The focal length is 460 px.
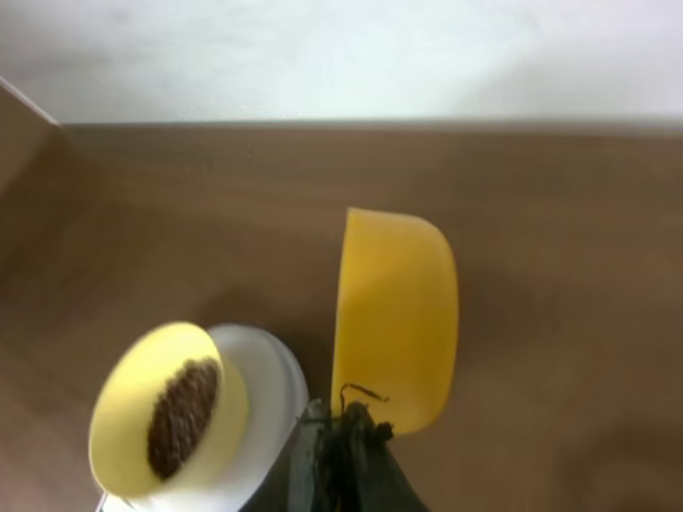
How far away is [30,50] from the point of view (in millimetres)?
707

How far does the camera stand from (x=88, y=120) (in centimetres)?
85.6

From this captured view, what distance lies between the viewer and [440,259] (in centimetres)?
11.6

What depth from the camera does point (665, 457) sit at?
0.247m

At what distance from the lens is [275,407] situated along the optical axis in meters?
0.329

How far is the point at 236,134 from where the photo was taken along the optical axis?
0.615m

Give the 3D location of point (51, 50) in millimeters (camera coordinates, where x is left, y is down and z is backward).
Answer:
(428, -304, -677)

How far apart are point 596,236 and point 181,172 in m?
0.510

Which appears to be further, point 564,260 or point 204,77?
point 204,77

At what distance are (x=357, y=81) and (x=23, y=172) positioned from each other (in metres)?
0.771

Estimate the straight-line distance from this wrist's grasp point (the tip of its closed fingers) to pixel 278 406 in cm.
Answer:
24.9

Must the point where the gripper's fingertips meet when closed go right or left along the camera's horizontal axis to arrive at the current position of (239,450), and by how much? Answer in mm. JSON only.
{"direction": "left", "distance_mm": 71}

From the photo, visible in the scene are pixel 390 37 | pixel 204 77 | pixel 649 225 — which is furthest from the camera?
pixel 204 77

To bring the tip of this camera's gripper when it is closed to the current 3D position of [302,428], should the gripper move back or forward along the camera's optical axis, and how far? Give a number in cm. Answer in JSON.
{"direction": "back", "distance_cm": 1.7}

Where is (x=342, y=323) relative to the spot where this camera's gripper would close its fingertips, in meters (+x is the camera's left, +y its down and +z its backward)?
(0.000, -0.019, -0.010)

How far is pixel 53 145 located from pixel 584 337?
38.15 inches

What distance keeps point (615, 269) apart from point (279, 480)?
12.41 inches

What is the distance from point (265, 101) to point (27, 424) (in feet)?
1.476

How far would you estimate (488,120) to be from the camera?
42.4 centimetres

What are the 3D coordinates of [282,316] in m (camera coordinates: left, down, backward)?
(0.053, 0.054, -0.417)

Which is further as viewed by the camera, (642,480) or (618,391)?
(618,391)

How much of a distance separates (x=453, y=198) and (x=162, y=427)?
0.300 m

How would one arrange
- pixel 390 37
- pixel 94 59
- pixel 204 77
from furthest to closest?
pixel 94 59 → pixel 204 77 → pixel 390 37

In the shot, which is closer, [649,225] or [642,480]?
[642,480]

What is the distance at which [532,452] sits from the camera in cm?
27.6

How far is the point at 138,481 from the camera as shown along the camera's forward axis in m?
0.317

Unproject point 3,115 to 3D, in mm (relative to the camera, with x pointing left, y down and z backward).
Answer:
(650, -270, -880)
